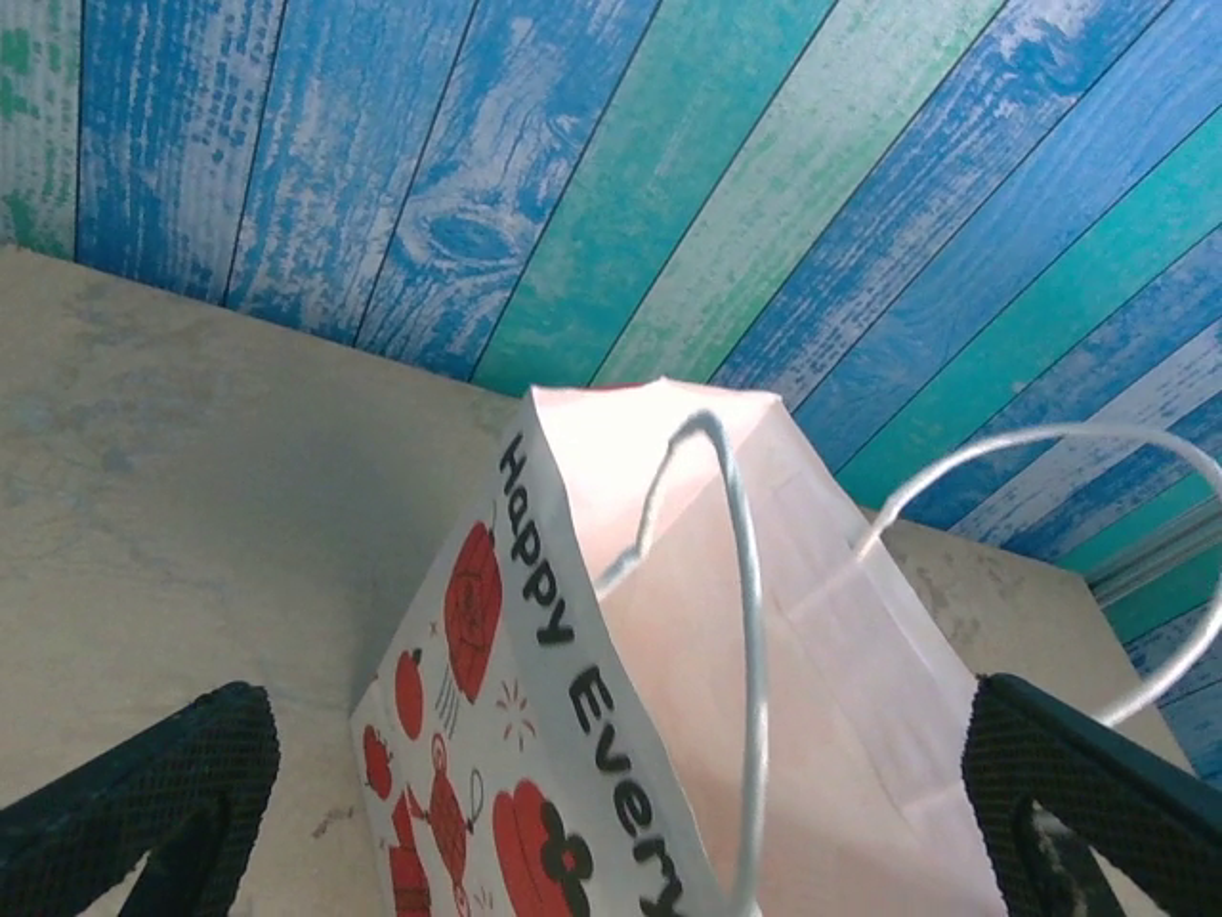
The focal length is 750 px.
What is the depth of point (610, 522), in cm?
31.0
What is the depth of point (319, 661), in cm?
40.6
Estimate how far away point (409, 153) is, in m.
0.482
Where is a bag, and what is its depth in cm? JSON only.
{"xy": [548, 730], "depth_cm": 20.2}
